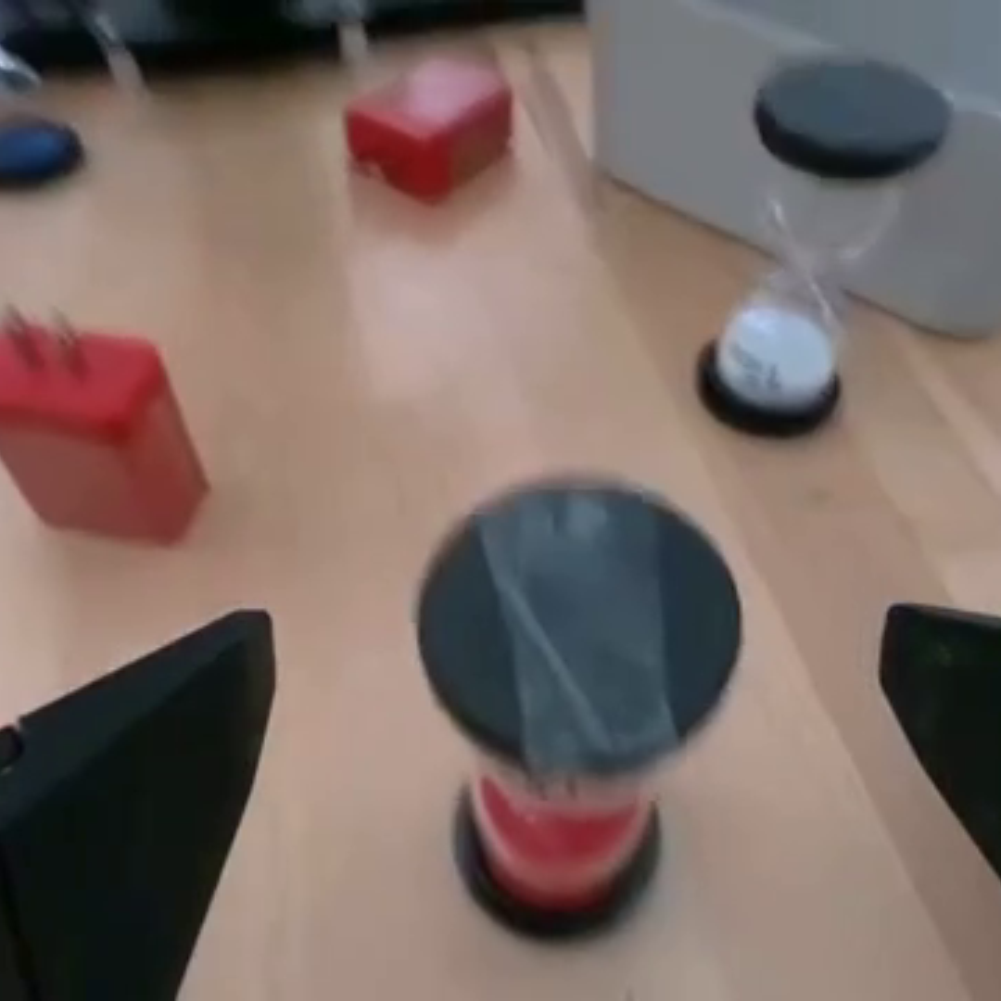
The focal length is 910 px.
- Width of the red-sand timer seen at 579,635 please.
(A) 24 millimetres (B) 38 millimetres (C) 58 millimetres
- (B)
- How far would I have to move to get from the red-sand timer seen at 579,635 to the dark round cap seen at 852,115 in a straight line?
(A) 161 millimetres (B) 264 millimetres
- (A)
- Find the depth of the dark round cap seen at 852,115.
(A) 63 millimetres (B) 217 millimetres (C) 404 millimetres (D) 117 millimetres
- (B)
